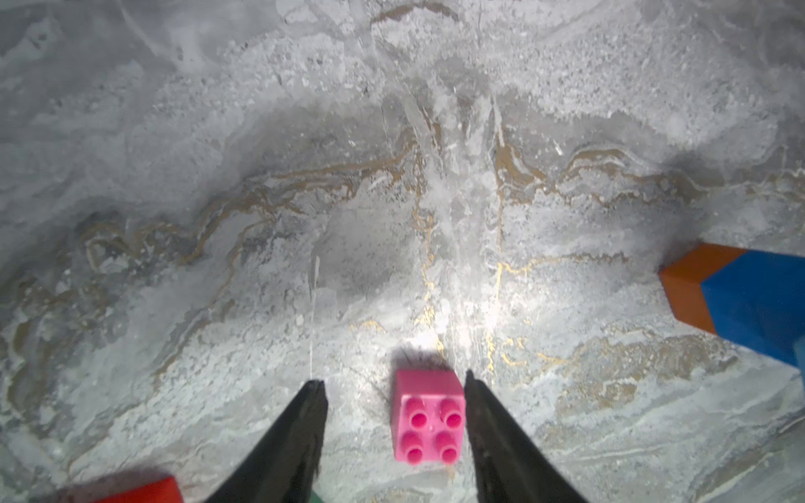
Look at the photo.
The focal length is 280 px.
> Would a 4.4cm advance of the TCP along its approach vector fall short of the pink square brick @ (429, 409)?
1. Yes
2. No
2. No
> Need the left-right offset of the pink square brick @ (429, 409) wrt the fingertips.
Right: 0.015m
